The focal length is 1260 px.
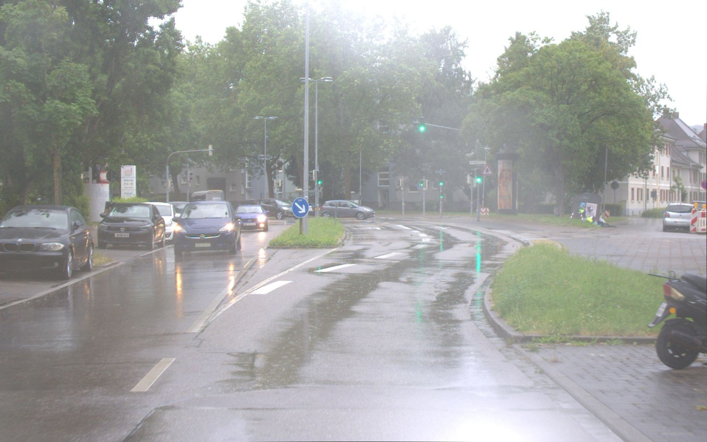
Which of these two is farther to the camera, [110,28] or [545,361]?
[110,28]

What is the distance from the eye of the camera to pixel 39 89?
29.3 meters

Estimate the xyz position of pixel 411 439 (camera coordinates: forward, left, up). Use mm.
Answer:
(8144, -386, -1429)

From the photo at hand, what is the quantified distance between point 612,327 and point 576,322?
0.39m

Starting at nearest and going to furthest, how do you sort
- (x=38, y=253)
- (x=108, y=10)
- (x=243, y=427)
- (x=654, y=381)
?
(x=243, y=427)
(x=654, y=381)
(x=38, y=253)
(x=108, y=10)

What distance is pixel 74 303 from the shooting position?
78.5 ft

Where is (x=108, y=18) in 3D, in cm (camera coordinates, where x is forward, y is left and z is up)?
(5606, 1078, 871)

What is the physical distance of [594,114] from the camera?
240 ft

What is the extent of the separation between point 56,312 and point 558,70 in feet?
176

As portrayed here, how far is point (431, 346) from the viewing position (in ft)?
42.9

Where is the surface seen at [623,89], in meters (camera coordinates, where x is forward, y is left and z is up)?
(74.45, -16.08, 7.44)

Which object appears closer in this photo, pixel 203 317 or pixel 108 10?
pixel 203 317

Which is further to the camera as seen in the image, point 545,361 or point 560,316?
point 560,316

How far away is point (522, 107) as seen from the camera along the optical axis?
7154 centimetres

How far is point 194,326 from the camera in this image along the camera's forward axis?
48.8 feet

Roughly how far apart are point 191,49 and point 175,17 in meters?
2.07

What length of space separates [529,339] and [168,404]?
16.3ft

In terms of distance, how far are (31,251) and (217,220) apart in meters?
10.9

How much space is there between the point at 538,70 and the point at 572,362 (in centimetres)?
6198

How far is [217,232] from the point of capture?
3415cm

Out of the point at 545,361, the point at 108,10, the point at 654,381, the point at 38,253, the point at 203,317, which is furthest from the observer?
the point at 108,10

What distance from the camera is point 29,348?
23644 mm

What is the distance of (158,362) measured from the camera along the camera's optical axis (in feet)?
38.2
